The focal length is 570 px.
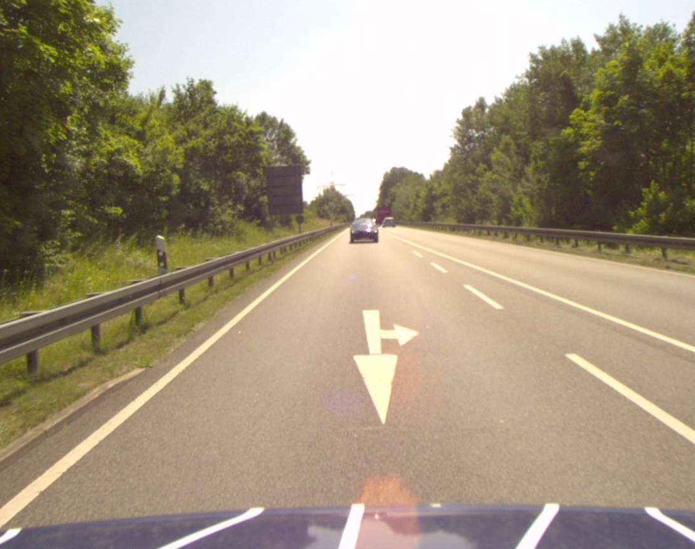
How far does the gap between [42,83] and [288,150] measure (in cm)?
4509

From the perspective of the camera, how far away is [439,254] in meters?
23.6

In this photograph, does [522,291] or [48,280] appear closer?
[522,291]

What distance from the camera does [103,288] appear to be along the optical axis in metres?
13.4

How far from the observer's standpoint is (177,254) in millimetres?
18857

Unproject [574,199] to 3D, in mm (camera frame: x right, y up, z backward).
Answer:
(12533, 4181, -30939)

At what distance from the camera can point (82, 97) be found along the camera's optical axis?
1416 cm

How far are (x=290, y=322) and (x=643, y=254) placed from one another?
561 inches

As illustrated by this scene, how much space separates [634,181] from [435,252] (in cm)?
939

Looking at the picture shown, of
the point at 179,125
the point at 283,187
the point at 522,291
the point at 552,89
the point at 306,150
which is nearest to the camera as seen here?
the point at 522,291

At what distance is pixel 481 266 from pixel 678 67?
1612cm

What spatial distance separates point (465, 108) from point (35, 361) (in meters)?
57.1

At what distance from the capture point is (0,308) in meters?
10.0

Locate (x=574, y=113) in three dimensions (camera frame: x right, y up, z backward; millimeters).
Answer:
(13136, 9326, -31945)

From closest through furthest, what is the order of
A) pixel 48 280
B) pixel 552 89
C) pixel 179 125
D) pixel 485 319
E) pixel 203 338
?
pixel 203 338
pixel 485 319
pixel 48 280
pixel 179 125
pixel 552 89

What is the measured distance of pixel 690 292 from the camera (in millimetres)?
11247

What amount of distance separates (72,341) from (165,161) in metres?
16.4

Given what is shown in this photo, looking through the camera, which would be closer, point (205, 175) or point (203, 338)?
point (203, 338)

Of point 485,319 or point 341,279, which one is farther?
point 341,279

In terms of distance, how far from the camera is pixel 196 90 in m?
28.1

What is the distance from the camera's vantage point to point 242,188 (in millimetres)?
42040

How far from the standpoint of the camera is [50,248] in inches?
510

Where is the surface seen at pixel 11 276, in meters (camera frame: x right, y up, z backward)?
(-6.78, 0.00, -11.82)
